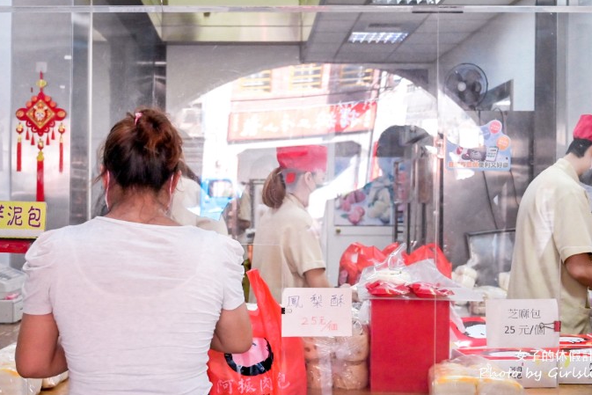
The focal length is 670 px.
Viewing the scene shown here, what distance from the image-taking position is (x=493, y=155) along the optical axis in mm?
2096

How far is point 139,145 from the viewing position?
1301 millimetres

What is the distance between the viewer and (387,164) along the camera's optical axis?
2239 millimetres

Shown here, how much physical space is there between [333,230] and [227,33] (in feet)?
2.54

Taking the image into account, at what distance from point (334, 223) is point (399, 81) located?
510 millimetres

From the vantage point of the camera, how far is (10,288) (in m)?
2.35

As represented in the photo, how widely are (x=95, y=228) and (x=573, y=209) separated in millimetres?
1539

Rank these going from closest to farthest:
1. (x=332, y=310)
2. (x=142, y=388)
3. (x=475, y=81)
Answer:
(x=142, y=388) < (x=332, y=310) < (x=475, y=81)

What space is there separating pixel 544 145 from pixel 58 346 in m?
1.53

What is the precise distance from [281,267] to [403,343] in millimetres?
416

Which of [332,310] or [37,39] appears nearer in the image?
[332,310]

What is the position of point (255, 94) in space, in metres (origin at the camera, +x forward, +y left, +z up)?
(2.23, 0.14, 0.34)

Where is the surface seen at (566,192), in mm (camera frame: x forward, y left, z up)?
(2139, -823, 16)

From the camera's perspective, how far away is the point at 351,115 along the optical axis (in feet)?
7.39

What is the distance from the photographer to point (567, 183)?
2.13m

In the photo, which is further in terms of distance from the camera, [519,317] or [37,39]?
[37,39]

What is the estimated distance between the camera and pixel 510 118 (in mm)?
2173

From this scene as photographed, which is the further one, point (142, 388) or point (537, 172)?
point (537, 172)

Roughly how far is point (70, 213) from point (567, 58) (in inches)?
67.9

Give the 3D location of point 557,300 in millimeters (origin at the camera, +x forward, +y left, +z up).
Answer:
(2013, -750, -297)

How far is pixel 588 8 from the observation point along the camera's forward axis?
2.19 metres

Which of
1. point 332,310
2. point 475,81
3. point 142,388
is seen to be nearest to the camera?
point 142,388
